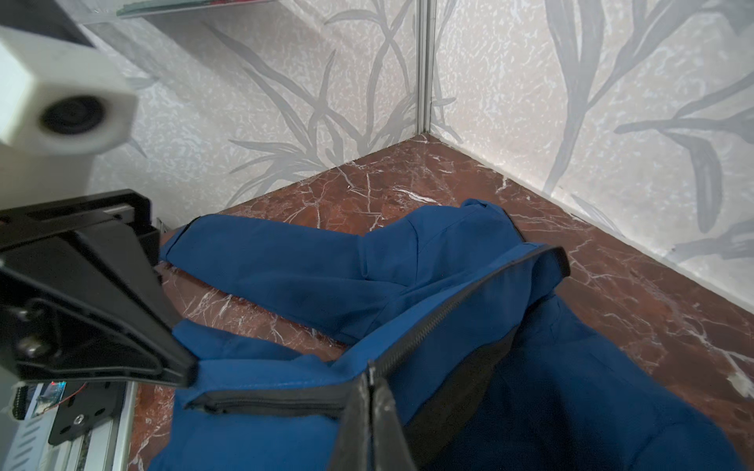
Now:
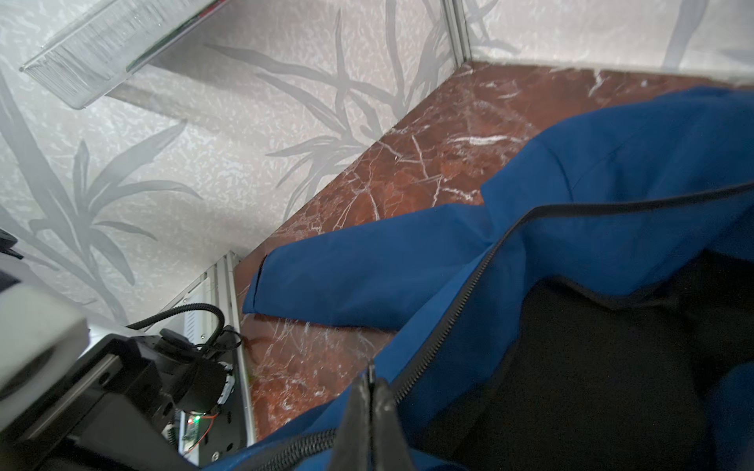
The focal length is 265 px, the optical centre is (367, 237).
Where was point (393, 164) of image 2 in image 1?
[344, 191]
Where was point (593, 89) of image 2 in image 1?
[499, 189]
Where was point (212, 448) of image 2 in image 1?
[76, 410]
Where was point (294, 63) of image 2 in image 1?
[282, 74]
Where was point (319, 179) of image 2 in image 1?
[274, 181]
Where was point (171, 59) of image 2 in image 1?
[165, 20]
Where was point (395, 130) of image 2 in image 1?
[354, 163]
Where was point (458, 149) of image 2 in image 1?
[399, 198]
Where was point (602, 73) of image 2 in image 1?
[507, 181]
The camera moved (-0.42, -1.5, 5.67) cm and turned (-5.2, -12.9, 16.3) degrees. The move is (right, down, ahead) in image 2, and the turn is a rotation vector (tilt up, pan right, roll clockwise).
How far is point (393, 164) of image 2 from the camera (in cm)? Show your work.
Match in image 1: (344, 191)
Lens distortion: small
Corrected for the turn = (344, 191) rotated by (5.2, 12.9, -16.3) degrees = (388, 166)
Parallax in x = 388 − 393 = -5 px, too small to triangulate
Depth by eye ≈ 53.0 cm
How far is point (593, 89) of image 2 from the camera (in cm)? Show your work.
Match in image 1: (499, 189)
Lens distortion: small, but non-square pixels can throw off triangulation
Depth by eye ≈ 39.8 cm
